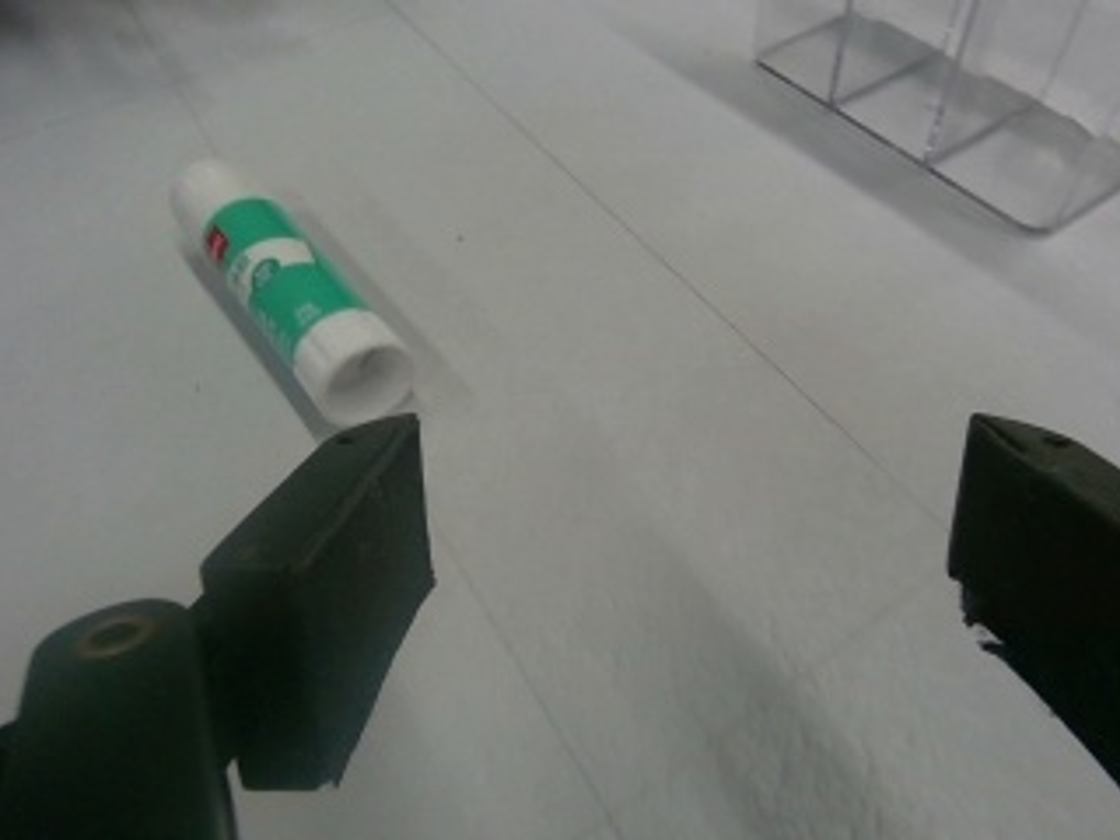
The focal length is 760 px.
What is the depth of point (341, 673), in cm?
7.3
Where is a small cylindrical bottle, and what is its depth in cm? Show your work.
Location: (341, 351)
Edges: (253, 316), (324, 264)
Apparent span = √((324 - 253)² + (316 - 264)²) = 88 px
Real span ≈ 2.1 cm
Depth = focal length × real span / apparent span = 760 × 2.1 / 88 = 18.1 cm
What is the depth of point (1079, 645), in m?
0.08
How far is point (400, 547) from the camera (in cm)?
9.0
